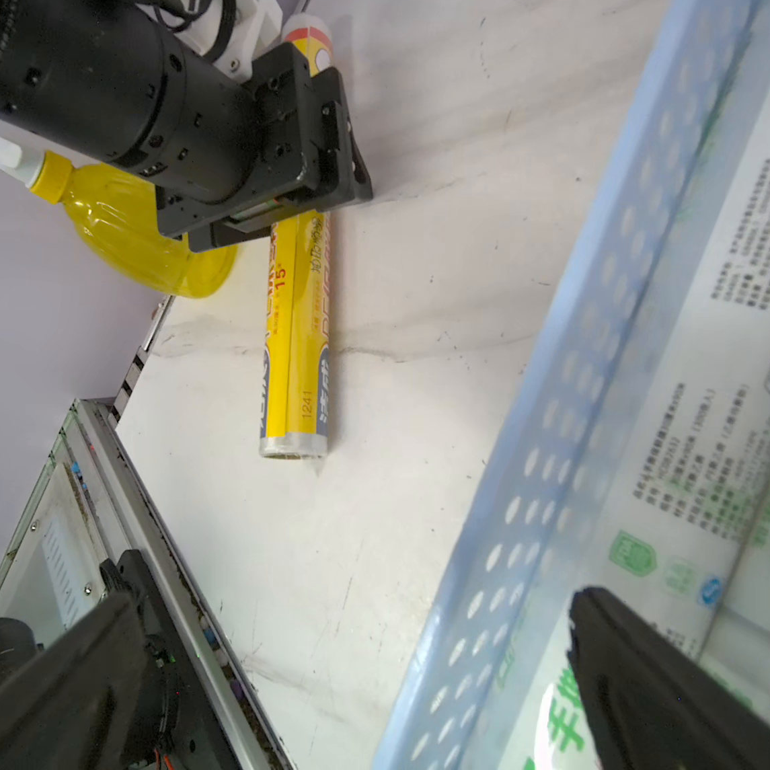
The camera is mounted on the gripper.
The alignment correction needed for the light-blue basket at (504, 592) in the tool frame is 0.05 meters to the right and 0.04 meters down.
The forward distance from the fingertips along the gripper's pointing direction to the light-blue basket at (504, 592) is 0.04 meters.
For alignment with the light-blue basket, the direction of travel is right.
